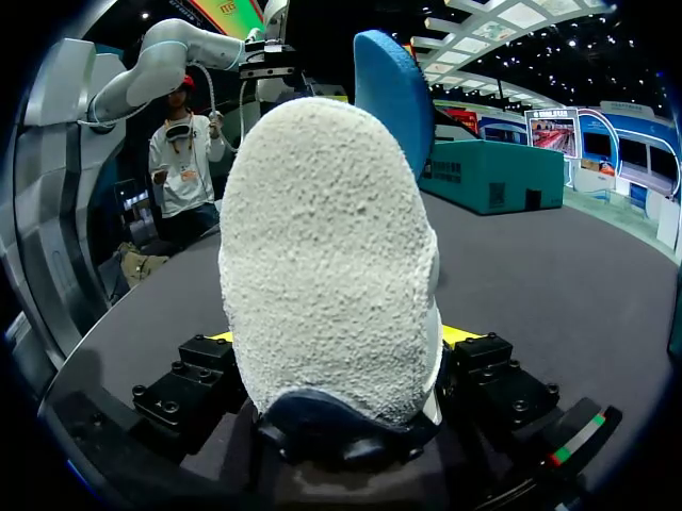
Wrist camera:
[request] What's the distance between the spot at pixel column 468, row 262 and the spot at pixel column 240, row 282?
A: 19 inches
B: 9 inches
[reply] B
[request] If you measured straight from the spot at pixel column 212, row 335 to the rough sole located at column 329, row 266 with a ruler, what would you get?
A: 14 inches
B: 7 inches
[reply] B
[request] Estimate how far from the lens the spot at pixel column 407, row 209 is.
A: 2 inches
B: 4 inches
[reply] A
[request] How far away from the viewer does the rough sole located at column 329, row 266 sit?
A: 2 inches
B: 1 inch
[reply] A
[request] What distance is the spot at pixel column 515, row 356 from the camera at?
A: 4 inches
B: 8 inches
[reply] A
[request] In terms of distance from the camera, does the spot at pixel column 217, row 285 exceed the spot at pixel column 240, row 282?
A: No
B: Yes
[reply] B
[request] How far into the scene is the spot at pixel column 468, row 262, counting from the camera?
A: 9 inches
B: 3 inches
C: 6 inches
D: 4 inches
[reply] A
